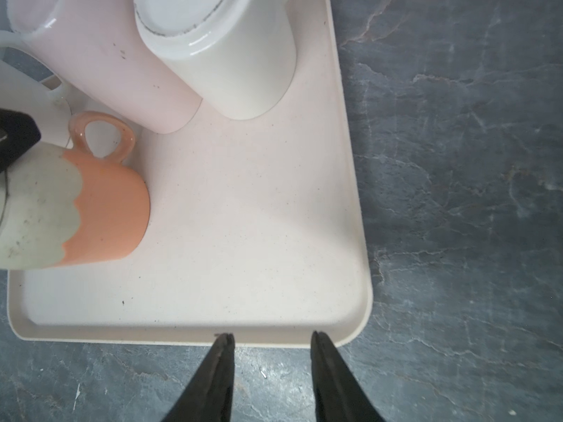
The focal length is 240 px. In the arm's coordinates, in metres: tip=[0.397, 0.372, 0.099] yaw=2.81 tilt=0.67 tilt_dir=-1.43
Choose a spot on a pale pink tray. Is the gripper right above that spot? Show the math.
Pale pink tray: pixel (234, 255)
Going straight down, the gripper lands at: (307, 297)
Offset right in the image ~ -0.059 m
Offset up in the image ~ 0.026 m
Image right, in the arm's axes = (cos(yaw), sin(yaw)) = (cos(2.81), sin(2.81)) = (-0.946, 0.326)
Image up, in the arm's axes = (-sin(yaw), cos(yaw)) = (-0.326, -0.946)
Move = offset right * image right + offset up * image up = -0.059 * (-0.946, 0.326) + 0.026 * (-0.326, -0.946) = (0.047, -0.044) m
New position = tip + move = (0.397, 0.372) + (0.047, -0.044) = (0.444, 0.328) m
Distance to move = sqrt(0.047**2 + (-0.044)**2) = 0.064 m
Lined up (within 0.02 m)? 0.064 >= 0.02, so no
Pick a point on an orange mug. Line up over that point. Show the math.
Orange mug: pixel (51, 204)
Going straight down, the gripper lands at: (307, 297)
Offset right in the image ~ -0.154 m
Offset up in the image ~ 0.060 m
Image right, in the arm's axes = (cos(yaw), sin(yaw)) = (cos(2.81), sin(2.81)) = (-0.946, 0.326)
Image up, in the arm's axes = (-sin(yaw), cos(yaw)) = (-0.326, -0.946)
Move = offset right * image right + offset up * image up = -0.154 * (-0.946, 0.326) + 0.060 * (-0.326, -0.946) = (0.126, -0.107) m
New position = tip + move = (0.397, 0.372) + (0.126, -0.107) = (0.523, 0.265) m
Distance to move = sqrt(0.126**2 + (-0.107)**2) = 0.165 m
Already lined up (within 0.02 m)? 0.165 >= 0.02, so no
